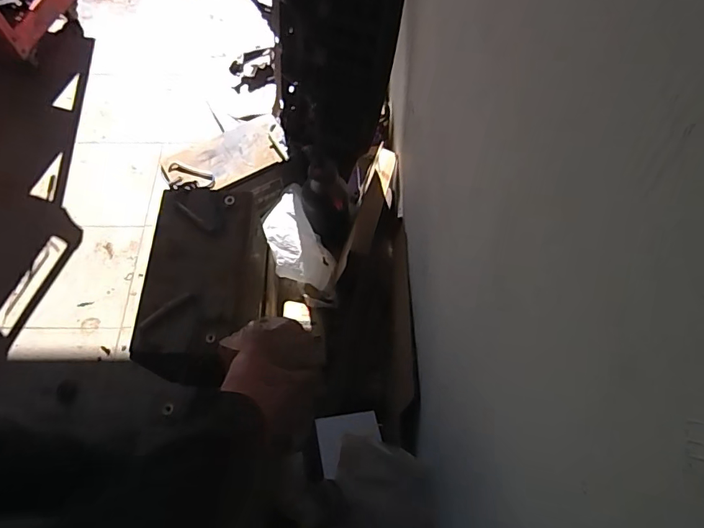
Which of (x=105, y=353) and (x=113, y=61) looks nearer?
(x=105, y=353)

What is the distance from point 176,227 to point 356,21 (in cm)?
55.1

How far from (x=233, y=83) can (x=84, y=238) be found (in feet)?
2.249

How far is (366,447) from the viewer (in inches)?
34.16

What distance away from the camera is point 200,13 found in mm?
1696

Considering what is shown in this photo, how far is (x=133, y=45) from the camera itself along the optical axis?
5.481 ft

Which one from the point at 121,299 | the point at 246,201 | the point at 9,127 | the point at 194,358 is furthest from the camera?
the point at 9,127

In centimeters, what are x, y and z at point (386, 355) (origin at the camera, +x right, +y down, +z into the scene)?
(8.0, 21.3, 108.4)

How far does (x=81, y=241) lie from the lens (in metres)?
1.291

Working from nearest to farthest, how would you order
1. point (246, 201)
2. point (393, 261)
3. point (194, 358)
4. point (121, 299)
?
point (194, 358)
point (246, 201)
point (393, 261)
point (121, 299)

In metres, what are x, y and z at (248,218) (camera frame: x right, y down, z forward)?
(-0.189, -0.084, 0.854)

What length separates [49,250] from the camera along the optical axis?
4.198 feet

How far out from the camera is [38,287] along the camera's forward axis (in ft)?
4.077

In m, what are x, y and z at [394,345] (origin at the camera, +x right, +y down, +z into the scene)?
(0.098, 0.187, 1.079)

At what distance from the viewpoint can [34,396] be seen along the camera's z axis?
110.0 centimetres

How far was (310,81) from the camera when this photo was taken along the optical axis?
113.4 cm

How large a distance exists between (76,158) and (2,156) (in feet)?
0.993

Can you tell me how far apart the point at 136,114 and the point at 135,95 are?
0.245ft

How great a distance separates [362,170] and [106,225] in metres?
0.750

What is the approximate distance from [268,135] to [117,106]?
0.718 m

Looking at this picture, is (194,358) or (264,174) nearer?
(194,358)

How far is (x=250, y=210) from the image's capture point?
0.861m

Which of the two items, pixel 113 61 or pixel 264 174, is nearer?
pixel 264 174
